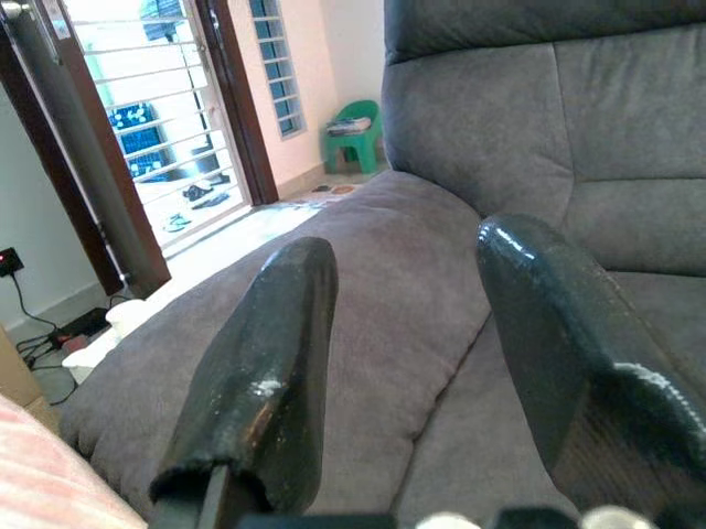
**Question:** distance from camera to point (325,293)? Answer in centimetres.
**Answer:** 8.0 centimetres

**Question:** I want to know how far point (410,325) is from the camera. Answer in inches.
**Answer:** 16.6 inches

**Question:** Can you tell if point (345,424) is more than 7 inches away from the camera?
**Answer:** yes

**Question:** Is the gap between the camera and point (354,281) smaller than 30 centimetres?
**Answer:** no

